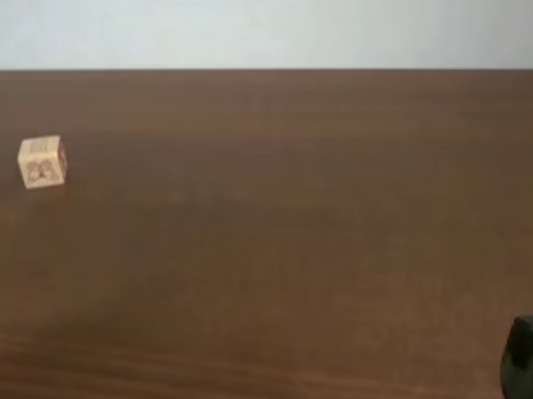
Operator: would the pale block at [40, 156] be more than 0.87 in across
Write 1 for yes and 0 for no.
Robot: 1
